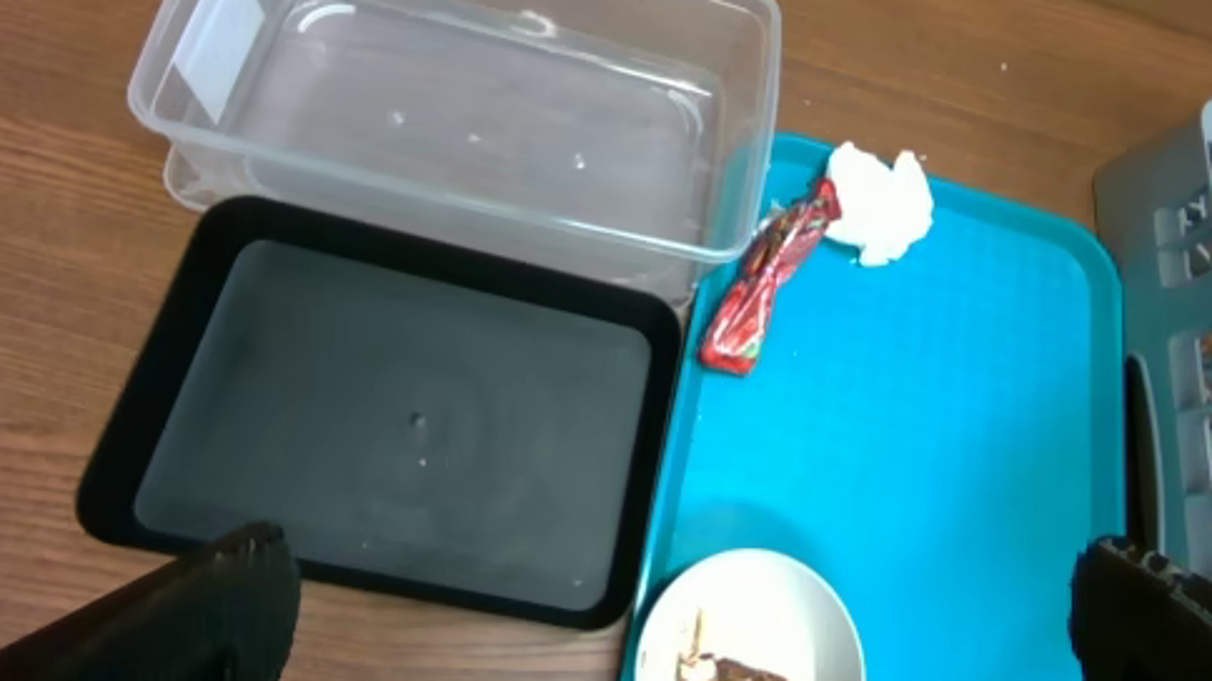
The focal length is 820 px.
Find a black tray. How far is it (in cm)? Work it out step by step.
Position in the image: (399, 391)
Endpoints: (138, 361), (654, 463)
Size in the image = √((654 - 138)² + (463 - 361)²) = 526 px
Real size ≈ 27.2 cm
Depth = focal length · real size / size in the image = 820 · 27.2 / 526 = 42.4 cm
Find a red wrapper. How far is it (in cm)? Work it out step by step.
Position in the image: (739, 329)
Endpoints: (717, 368), (824, 178)
Size in the image = √((824 - 717)² + (368 - 178)²) = 218 px
Real size ≈ 14.1 cm
Depth = focal length · real size / size in the image = 820 · 14.1 / 218 = 53.0 cm
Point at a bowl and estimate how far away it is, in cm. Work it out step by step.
Position in the image: (749, 607)
Endpoints: (642, 638), (857, 638)
Size in the image = 857 - 642 = 215 px
Real size ≈ 11.4 cm
Depth = focal length · real size / size in the image = 820 · 11.4 / 215 = 43.5 cm
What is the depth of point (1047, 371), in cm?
56.5
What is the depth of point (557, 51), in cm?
55.6
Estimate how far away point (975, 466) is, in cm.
52.7
